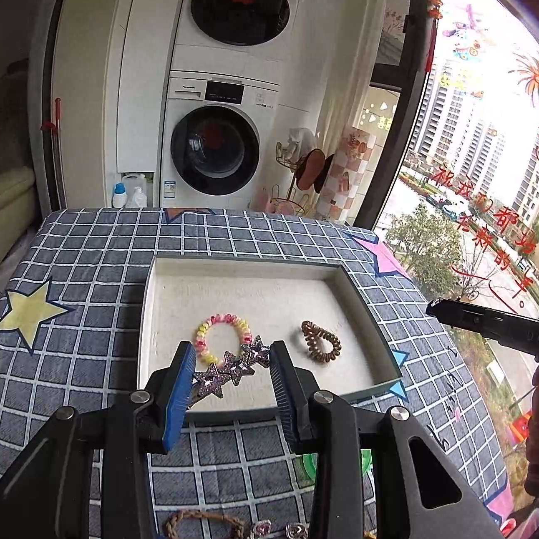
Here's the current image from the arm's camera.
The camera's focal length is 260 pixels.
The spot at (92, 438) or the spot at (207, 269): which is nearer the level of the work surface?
Of the spot at (92, 438) and the spot at (207, 269), the spot at (207, 269) is lower.

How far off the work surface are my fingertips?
The tool tip's height over the work surface is 13.3 cm.

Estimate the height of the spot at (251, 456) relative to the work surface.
Measured up from the work surface, the spot at (251, 456) is at 0.0 cm.

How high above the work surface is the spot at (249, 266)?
Measured up from the work surface, the spot at (249, 266) is at 2.2 cm.

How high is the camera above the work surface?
The camera is 24.6 cm above the work surface.

